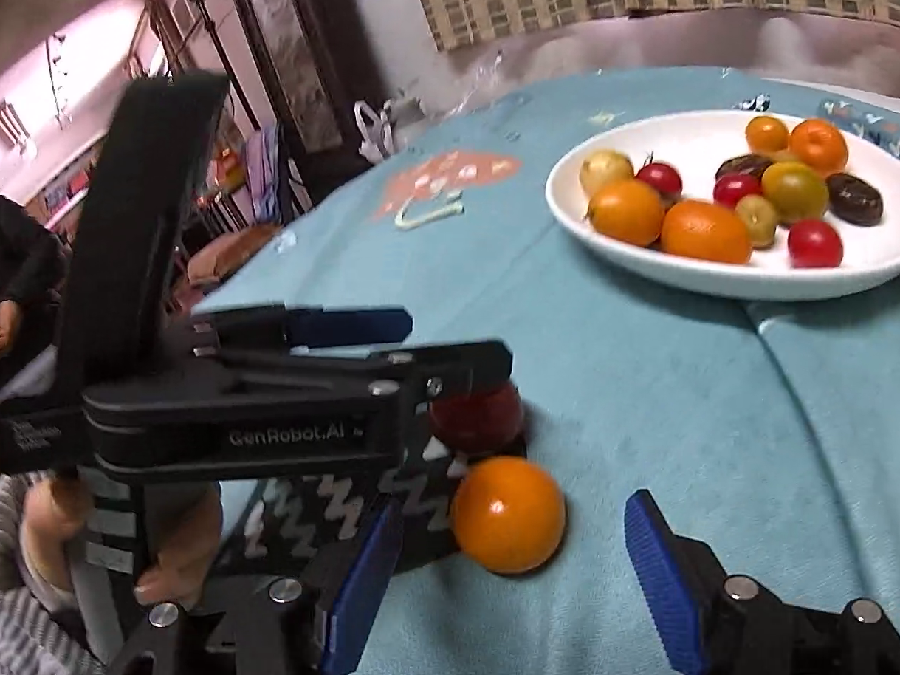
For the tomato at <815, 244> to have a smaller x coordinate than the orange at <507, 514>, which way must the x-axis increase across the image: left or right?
left
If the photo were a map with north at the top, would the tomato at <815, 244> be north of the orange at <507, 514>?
yes
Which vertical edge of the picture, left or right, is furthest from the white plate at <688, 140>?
left
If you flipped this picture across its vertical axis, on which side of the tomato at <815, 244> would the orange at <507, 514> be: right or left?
right
